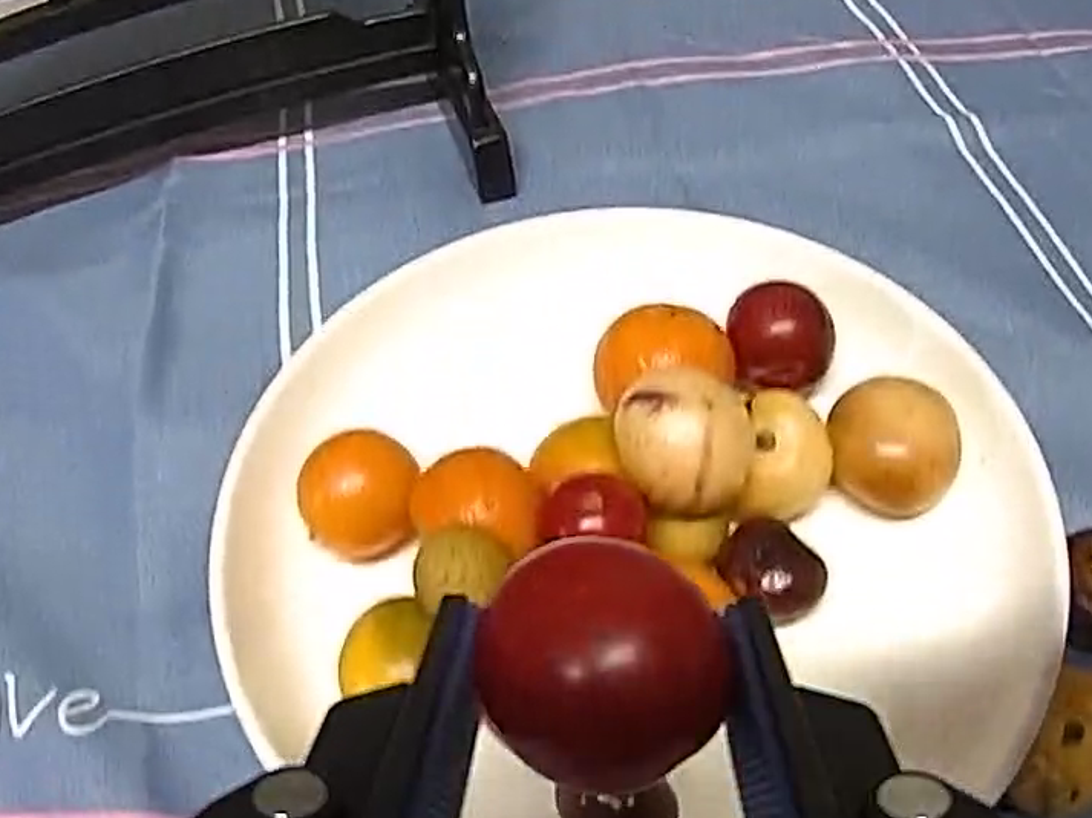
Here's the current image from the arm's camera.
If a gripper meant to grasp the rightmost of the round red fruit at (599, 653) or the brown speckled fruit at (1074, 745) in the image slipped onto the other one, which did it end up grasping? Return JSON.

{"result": "the round red fruit"}

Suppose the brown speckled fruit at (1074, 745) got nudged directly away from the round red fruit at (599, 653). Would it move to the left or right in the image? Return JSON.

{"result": "right"}

